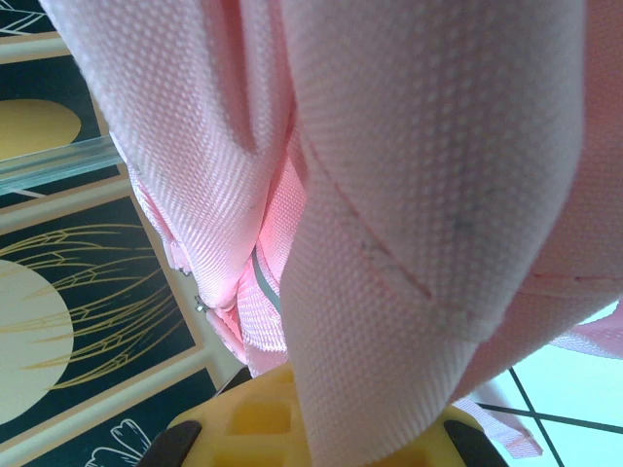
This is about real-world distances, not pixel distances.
Pixel <91, 156> and pixel <237, 430> sit about 759 mm from each other.
As for pixel <67, 448> and pixel <57, 42>, the farther away is pixel <67, 448>.
Weighing pixel <238, 367> against pixel <237, 430> for camera distance, the nearer is pixel <237, 430>.
From where the picture was taken, pixel <73, 388> is about 611 mm away.
The depth of pixel <171, 321> is 683 mm.
The photo places pixel <91, 156> at a depth of 691 mm.
Taking depth into account, pixel <67, 448> and pixel <57, 42> are 583 mm apart.
